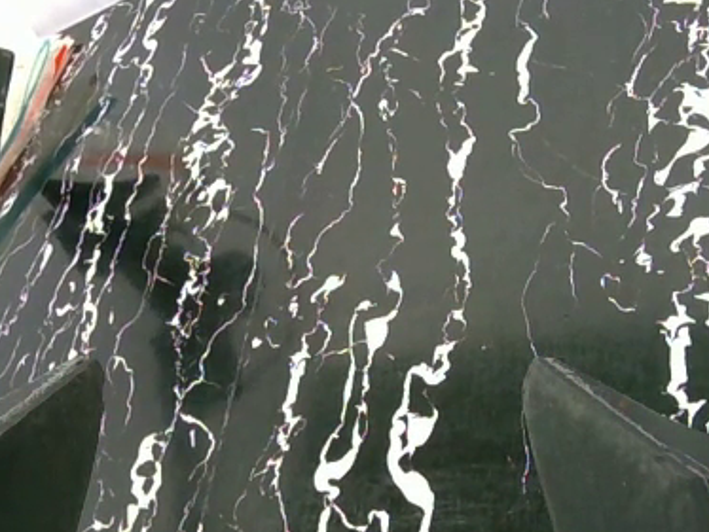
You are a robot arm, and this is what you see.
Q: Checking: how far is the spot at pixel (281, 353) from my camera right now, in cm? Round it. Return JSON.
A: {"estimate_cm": 42}
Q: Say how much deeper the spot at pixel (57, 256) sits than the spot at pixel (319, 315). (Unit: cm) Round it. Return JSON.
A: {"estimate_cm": 18}
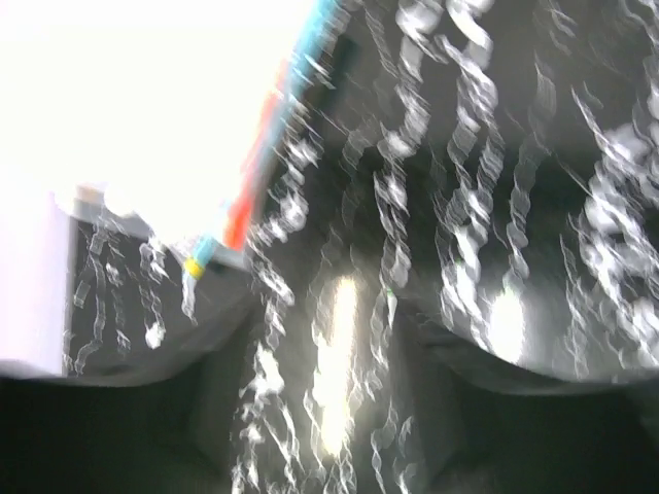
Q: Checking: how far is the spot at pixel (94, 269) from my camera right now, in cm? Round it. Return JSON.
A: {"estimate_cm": 42}
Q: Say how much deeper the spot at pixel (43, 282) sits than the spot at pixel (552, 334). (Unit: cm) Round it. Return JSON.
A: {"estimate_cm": 13}
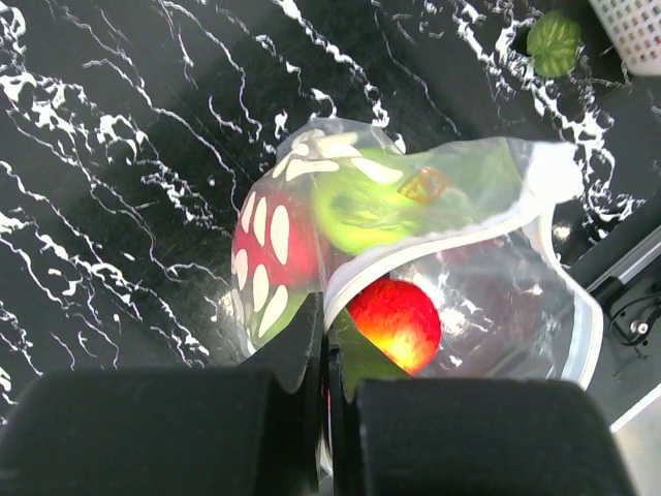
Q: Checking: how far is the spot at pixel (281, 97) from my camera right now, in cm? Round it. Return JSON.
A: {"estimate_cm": 36}
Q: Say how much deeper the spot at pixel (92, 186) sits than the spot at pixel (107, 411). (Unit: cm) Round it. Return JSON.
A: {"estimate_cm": 33}
